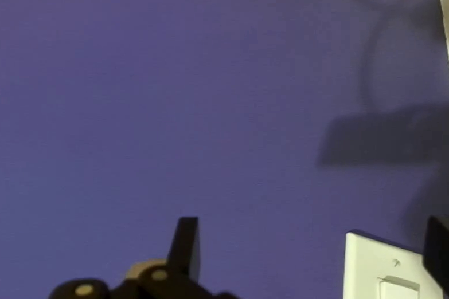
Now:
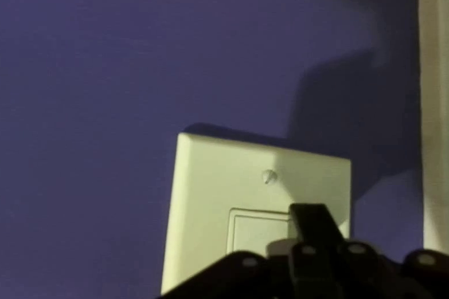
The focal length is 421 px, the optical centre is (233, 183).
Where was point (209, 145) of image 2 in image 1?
[364, 241]
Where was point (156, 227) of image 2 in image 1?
[336, 282]
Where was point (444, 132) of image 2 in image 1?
out of view
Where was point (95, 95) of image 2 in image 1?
[305, 208]
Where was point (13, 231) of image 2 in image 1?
[266, 272]
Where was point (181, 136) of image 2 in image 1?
[349, 234]
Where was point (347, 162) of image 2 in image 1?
hidden
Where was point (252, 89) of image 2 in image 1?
[382, 214]
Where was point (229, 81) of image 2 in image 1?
[370, 208]
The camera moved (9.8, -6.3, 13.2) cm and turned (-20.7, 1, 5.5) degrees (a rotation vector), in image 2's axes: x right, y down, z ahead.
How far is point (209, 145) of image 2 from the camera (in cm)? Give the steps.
In image 1: (364, 241)
Lens distortion: small
Without the rotation = (364, 241) rotated by (20.7, -1, -5.5) degrees = (356, 74)
Disparity in x = 356 - 209 = 147 px
Pixels from centre = 356 - 233 = 123 px
Depth = (focal length × move right - pixels from centre × move ahead) / disparity = (421 × 9.8 - 123 × 13.2) / 147 = (4125.8 - 1623.6) / 147 = 2502.2 / 147 = 17.0 cm
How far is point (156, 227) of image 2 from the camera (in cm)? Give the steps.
In image 1: (336, 282)
Lens distortion: small
Without the rotation = (336, 282) rotated by (20.7, -1, -5.5) degrees = (328, 118)
Disparity in x = 328 - 156 = 172 px
Pixels from centre = 328 - 233 = 95 px
Depth = (focal length × move right - pixels from centre × move ahead) / disparity = (421 × 9.8 - 95 × 13.2) / 172 = (4125.8 - 1254) / 172 = 2871.8 / 172 = 16.7 cm
